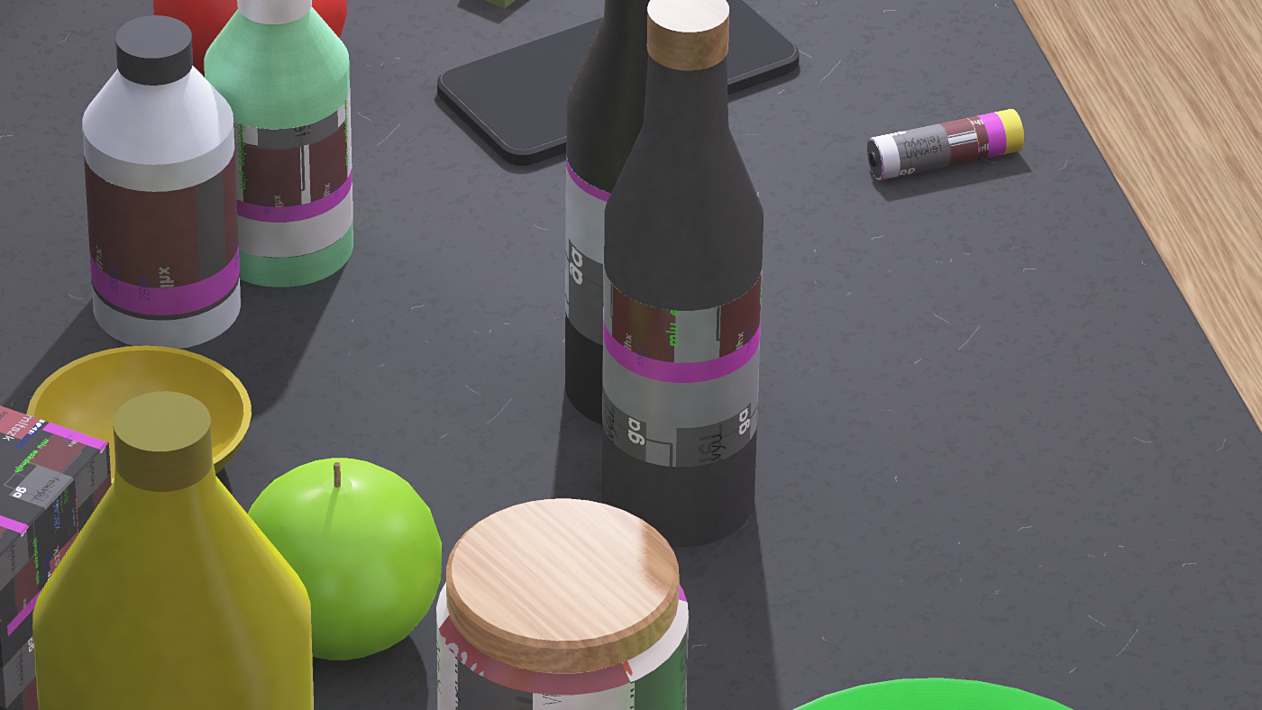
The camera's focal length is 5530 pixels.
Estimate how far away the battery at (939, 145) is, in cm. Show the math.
Physical span ≈ 6.8 cm
Edge pixels: (868, 160), (1022, 128)
Span in the image = √((1022 - 868)² + (160 - 128)²) = 157 px
Distance from the camera = focal length · physical span / span in the image = 5530 · 6.8 / 157 = 239.5 cm
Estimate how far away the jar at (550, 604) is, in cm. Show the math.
Physical span ≈ 8.8 cm
Edge pixels: (437, 604), (687, 604)
Span in the image = 687 - 437 = 250 px
Distance from the camera = focal length · physical span / span in the image = 5530 · 8.8 / 250 = 194.7 cm
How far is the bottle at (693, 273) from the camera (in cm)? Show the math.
Physical span ≈ 5.9 cm
Edge pixels: (604, 272), (761, 274)
Span in the image = √((761 - 604)² + (274 - 272)²) = 157 px
Distance from the camera = focal length · physical span / span in the image = 5530 · 5.9 / 157 = 207.8 cm
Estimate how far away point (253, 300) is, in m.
2.267
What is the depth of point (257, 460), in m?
2.184
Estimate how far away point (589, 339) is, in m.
2.182
